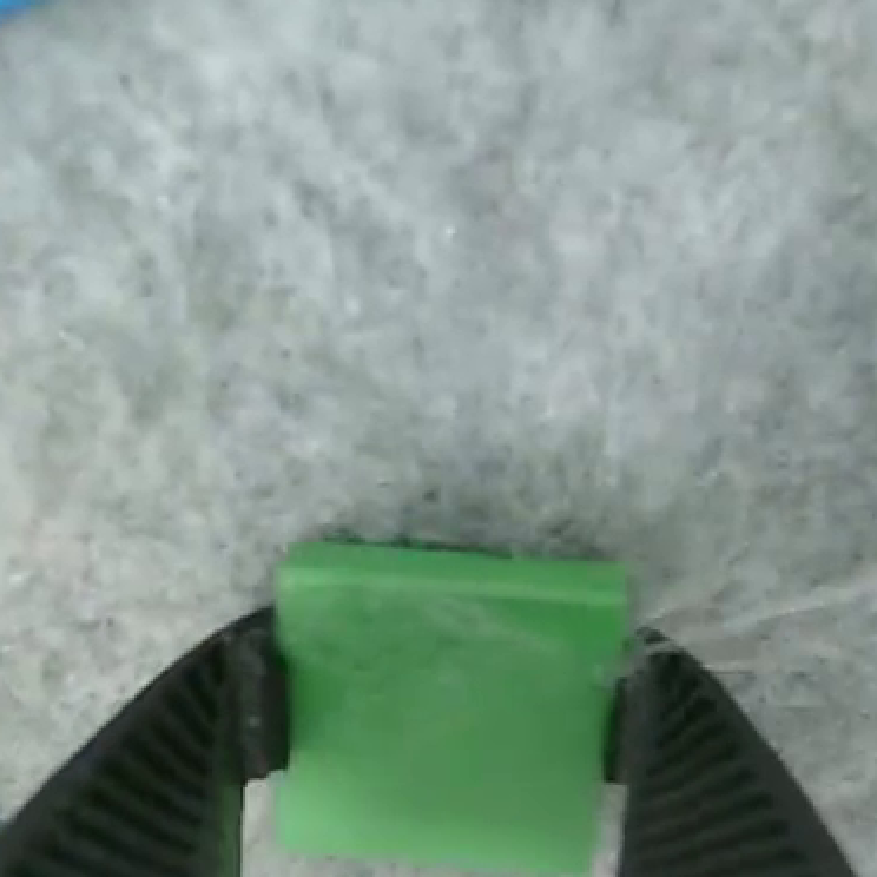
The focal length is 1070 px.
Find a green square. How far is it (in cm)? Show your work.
Pixel: (442, 708)
Endpoints: (290, 696), (612, 722)
Size in the image = sqrt((612 - 290)^2 + (722 - 696)^2) = 323 px
Physical size ≈ 3.2 cm
Distance = focal length * physical size / size in the image = 1070 * 3.2 / 323 = 10.6 cm
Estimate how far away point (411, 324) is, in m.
0.104
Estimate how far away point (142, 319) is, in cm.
10.3
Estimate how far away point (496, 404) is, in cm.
10.7
